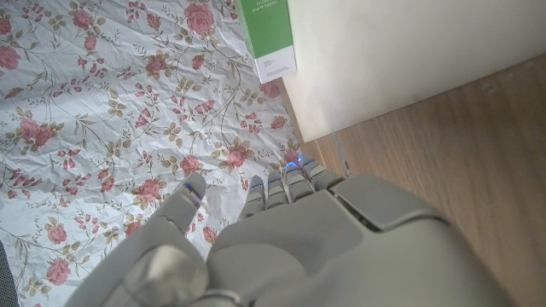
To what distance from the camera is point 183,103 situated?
20.17 inches

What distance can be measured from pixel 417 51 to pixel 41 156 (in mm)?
722

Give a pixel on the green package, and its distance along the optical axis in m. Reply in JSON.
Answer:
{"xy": [269, 34], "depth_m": 0.262}

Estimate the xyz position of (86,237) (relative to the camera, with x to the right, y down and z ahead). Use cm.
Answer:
(-43.1, 17.3, 45.2)

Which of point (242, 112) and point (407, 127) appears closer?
point (407, 127)

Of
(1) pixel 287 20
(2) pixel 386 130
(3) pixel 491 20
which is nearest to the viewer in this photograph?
(3) pixel 491 20

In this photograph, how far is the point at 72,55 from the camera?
1.656 feet

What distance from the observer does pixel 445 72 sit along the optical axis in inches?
3.89

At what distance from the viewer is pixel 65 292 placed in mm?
434

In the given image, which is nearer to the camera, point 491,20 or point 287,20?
point 491,20

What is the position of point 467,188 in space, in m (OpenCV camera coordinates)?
(0.116, 0.017, 0.112)

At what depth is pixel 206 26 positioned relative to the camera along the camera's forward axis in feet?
1.785

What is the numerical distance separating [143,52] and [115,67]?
3.20 inches

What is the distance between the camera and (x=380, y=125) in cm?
16.7

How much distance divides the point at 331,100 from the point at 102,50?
62.4 centimetres

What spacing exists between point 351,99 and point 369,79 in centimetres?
3.8

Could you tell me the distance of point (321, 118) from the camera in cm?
28.5

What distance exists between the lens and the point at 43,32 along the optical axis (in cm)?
50.6
